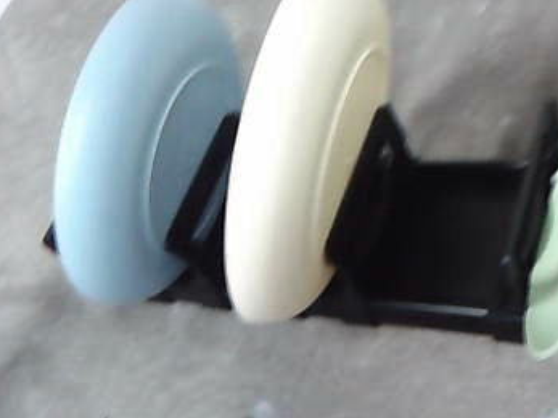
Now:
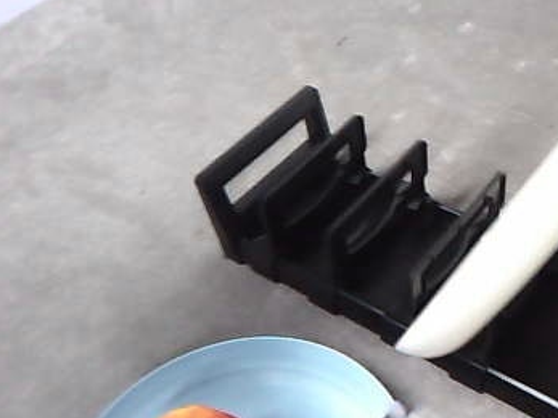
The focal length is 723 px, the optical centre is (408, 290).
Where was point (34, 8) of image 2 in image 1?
out of view
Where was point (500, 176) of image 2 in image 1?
hidden
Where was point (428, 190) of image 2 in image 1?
hidden
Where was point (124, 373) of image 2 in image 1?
out of view
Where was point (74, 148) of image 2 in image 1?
out of view
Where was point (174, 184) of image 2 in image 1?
hidden
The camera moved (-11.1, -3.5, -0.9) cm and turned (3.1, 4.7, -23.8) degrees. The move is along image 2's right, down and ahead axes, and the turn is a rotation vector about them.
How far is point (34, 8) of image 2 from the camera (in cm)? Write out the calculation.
Match in image 1: out of view, so can't triangulate
Estimated depth: about 77.9 cm
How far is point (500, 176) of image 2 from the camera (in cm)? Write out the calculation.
Match in image 1: hidden, so can't triangulate
Estimated depth: about 47.6 cm
